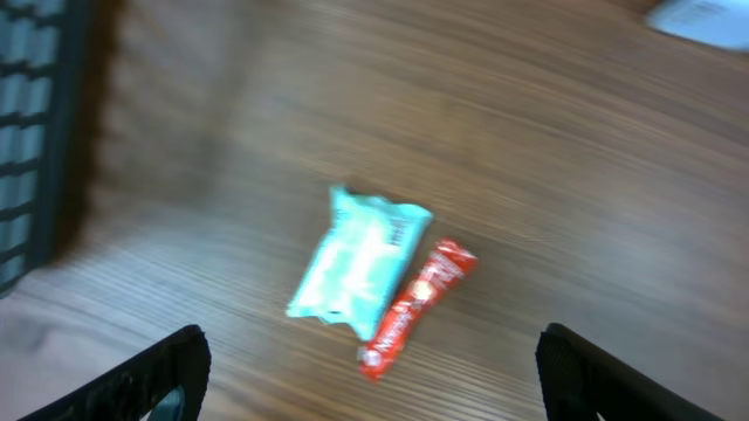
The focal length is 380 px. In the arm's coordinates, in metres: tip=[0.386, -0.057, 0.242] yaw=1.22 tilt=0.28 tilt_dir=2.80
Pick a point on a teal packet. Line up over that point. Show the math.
Teal packet: pixel (370, 240)
Going straight down, the gripper lands at: (374, 204)
Offset right in the image ≈ -0.003 m
Offset up in the image ≈ -0.029 m
Image right, in the arm's axes = (cos(yaw), sin(yaw)) = (cos(1.22), sin(1.22)) = (0.344, 0.939)
Image up, in the arm's axes = (-sin(yaw), cos(yaw)) = (-0.939, 0.344)
Move = offset right × image right + offset up × image up = -0.003 × (0.344, 0.939) + (-0.029) × (-0.939, 0.344) = (0.026, -0.013) m
Goal = tip + move = (0.386, -0.057) + (0.026, -0.013) = (0.412, -0.070) m
Length of the move = √(0.026² + (-0.013)²) = 0.029 m
Lined up before moving (within 0.02 m)? 0.029 ≥ 0.02, so no
